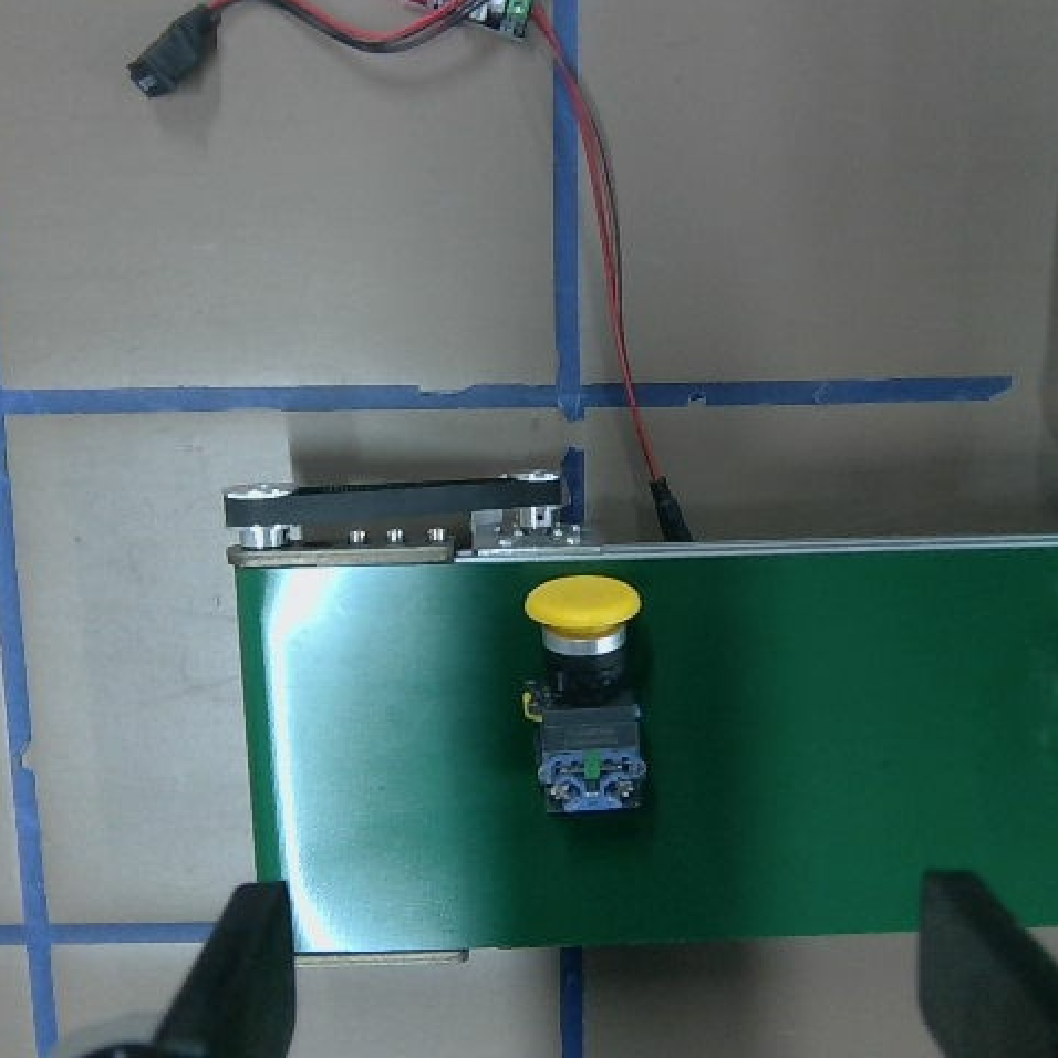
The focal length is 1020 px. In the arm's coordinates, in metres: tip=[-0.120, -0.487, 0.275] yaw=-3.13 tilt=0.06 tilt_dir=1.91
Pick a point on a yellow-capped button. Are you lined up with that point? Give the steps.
Yellow-capped button: at (578, 605)
Spot straight below the gripper: (541, 601)
Offset right in the picture ≈ 0.012 m
Offset up in the picture ≈ -0.001 m
Picture right, in the arm's axes = (cos(yaw), sin(yaw)) = (cos(-3.13), sin(-3.13)) = (-1.000, -0.012)
Picture up, in the arm's axes = (-sin(yaw), cos(yaw)) = (0.012, -1.000)
Move = offset right * picture right + offset up * picture up = 0.012 * (-1.000, -0.012) + (-0.001) * (0.012, -1.000) = (-0.012, 0.001) m
Goal = tip + move = (-0.120, -0.487) + (-0.012, 0.001) = (-0.132, -0.486) m
Distance to move = sqrt((-0.012)^2 + 0.001^2) = 0.012 m
Lined up (within 0.02 m)? 0.012 < 0.02, so yes
